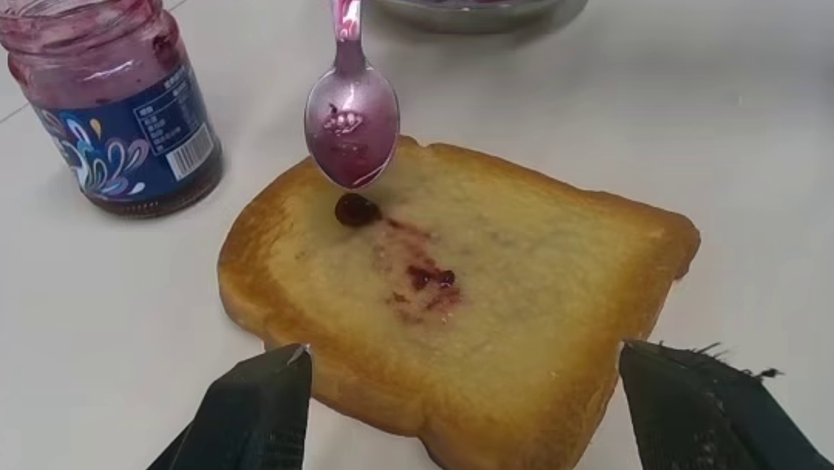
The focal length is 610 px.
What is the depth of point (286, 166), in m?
0.256
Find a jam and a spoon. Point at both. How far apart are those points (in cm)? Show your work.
Jam: pixel (99, 62), depth ~ 19.2 cm
Spoon: pixel (352, 112), depth ~ 17.4 cm
Difference across the image ~ 8.6 cm
Depth difference = 19.2 - 17.4 = 1.8 cm
Total distance = sqrt(difference across the image**2 + depth difference**2) = sqrt(8.6**2 + 1.8**2) = 8.8 cm
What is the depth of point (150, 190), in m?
0.228
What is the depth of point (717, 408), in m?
0.073
